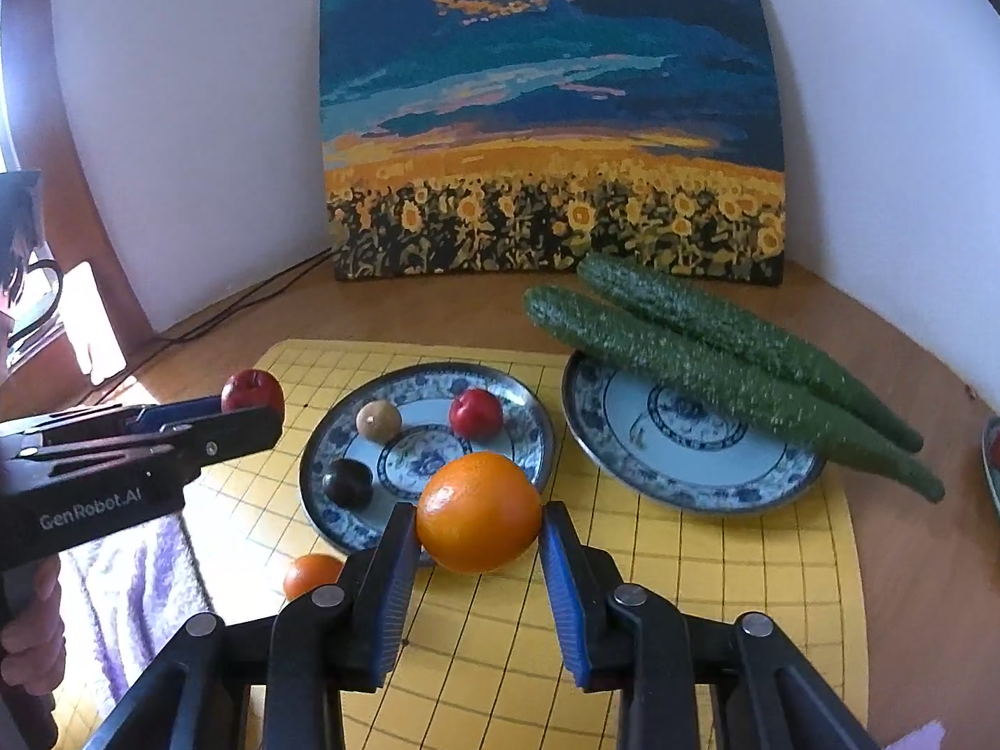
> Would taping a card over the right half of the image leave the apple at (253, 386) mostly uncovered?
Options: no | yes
yes
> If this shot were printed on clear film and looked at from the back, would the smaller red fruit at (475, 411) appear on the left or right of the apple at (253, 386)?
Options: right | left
left
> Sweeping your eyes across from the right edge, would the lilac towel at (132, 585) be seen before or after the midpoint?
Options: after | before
after
